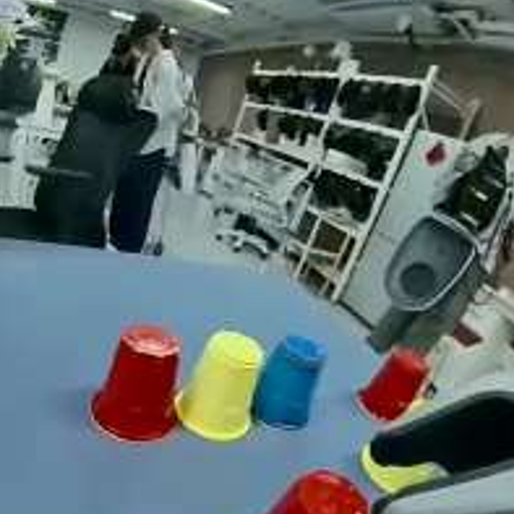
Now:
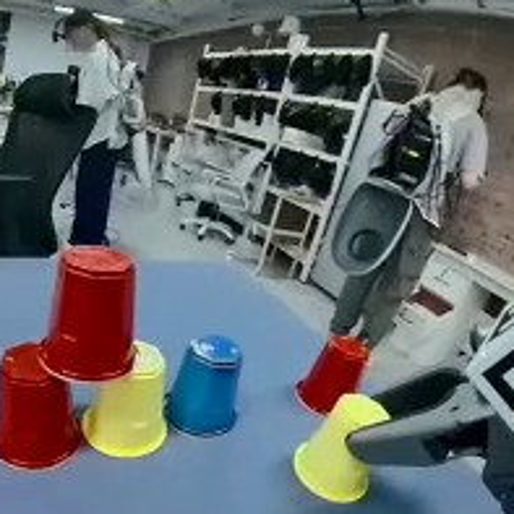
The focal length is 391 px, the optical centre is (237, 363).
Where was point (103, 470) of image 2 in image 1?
[195, 450]
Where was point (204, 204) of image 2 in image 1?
[242, 217]
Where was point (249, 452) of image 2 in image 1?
[321, 448]
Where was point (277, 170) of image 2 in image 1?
[318, 191]
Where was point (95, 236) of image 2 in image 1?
[139, 238]
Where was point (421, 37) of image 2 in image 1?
[469, 72]
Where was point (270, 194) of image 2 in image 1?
[308, 213]
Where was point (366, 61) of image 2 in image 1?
[415, 91]
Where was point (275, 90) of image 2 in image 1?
[322, 111]
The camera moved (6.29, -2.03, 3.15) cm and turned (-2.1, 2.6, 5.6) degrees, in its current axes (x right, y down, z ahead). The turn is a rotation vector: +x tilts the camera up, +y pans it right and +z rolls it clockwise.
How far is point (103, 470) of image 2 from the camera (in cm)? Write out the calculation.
In image 1: (195, 450)
Lens distortion: too large to triangulate
Depth by eye ~ 29.6 cm
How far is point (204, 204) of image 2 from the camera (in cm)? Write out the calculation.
In image 1: (242, 217)
Lens distortion: too large to triangulate
Depth by eye ~ 387.5 cm
